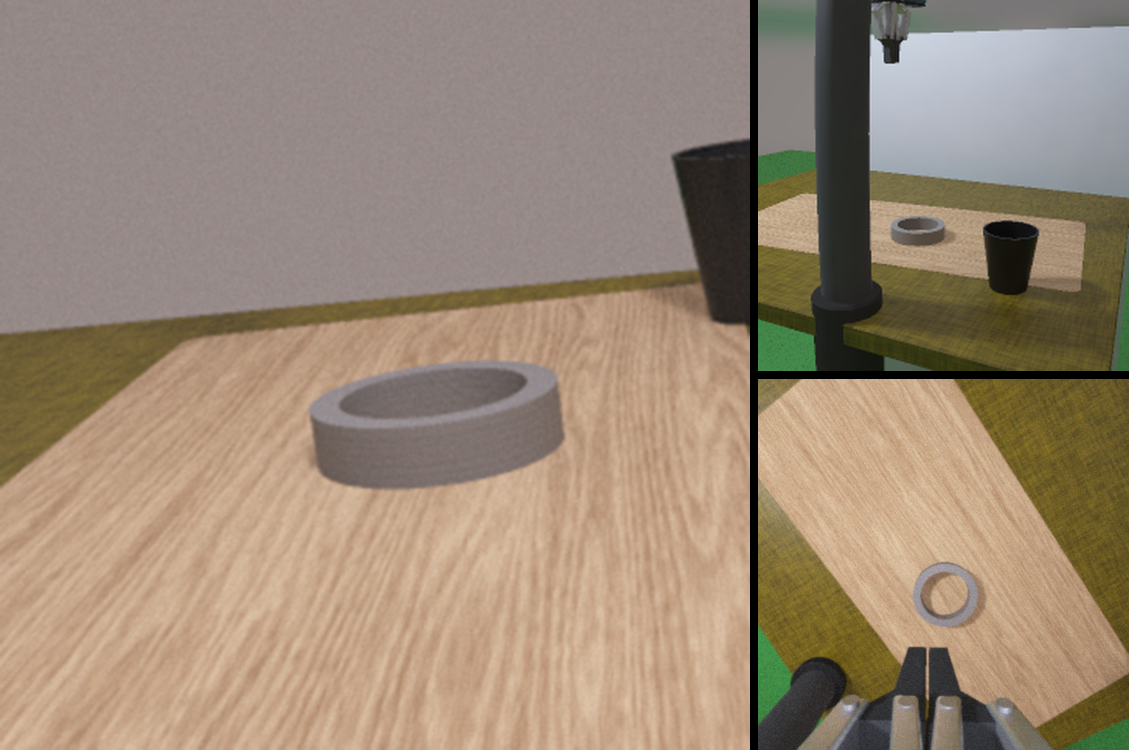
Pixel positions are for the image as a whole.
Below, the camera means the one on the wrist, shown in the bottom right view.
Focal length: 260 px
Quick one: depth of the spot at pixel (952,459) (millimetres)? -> Around 397 mm.
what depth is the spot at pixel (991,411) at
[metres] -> Around 0.391 m.
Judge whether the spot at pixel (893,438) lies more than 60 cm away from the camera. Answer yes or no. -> No.
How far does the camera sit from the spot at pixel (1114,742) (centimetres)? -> Around 143.6 cm.
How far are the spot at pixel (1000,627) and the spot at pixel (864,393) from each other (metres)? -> Around 0.419 m.
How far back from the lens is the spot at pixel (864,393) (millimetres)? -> Around 378 mm.
